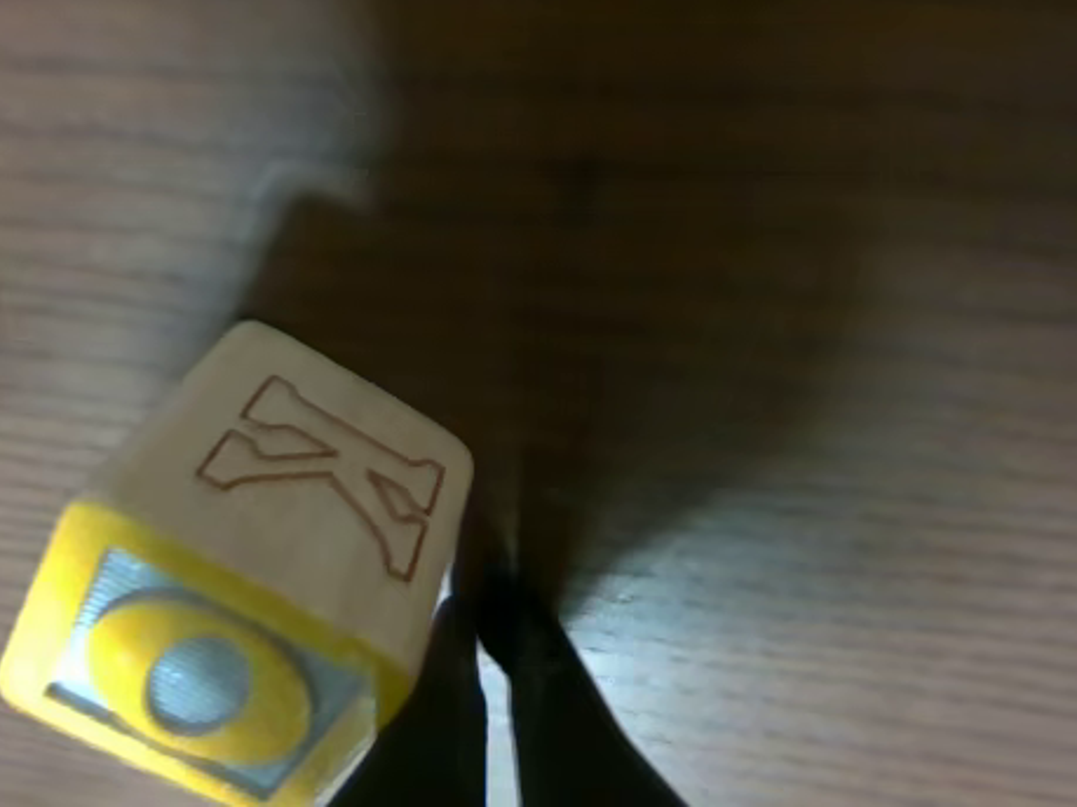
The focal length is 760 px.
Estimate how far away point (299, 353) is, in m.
0.080
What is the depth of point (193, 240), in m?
0.076
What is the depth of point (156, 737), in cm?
6.9
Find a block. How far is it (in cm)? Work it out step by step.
Pixel: (214, 653)
Endpoints: (85, 490), (424, 651)
Size in the image = sqrt((424 - 85)**2 + (651 - 490)**2) = 375 px
Real size ~ 3.2 cm
Distance from the camera = focal length * real size / size in the image = 760 * 3.2 / 375 = 6.5 cm
